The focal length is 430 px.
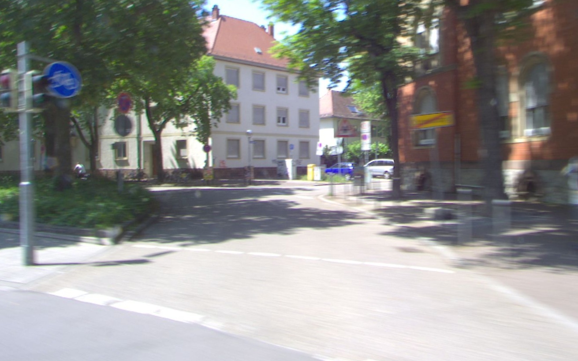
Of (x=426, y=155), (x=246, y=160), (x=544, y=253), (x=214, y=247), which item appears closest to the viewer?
(x=544, y=253)

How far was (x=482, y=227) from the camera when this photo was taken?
9122 mm

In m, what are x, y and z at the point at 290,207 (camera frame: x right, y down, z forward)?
(0.09, 0.91, 15.34)

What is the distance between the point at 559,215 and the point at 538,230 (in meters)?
2.36

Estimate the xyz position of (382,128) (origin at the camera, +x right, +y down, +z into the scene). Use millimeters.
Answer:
(10441, -5506, 47070)

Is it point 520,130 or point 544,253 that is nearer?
point 544,253

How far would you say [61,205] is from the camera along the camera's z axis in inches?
421

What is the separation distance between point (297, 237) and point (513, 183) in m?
9.32

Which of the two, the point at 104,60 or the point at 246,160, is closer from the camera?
the point at 104,60

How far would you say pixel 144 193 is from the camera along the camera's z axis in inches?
559

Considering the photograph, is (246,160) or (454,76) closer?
(454,76)

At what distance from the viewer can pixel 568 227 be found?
27.9 feet

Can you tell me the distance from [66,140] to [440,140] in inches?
562

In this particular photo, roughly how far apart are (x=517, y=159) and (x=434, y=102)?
551cm

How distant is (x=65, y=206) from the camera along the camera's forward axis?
35.3 ft

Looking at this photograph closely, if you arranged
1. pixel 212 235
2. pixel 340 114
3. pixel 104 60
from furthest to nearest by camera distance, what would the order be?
pixel 340 114 → pixel 104 60 → pixel 212 235

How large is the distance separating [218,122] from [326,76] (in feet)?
62.9

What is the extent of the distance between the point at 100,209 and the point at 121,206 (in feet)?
2.71

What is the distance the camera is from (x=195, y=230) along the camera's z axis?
1059cm

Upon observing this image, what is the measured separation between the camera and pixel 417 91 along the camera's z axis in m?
20.1

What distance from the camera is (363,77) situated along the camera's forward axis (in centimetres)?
1884

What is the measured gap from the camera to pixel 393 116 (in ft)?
54.6

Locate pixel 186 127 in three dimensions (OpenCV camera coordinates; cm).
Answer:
(-893, -450, 3894)
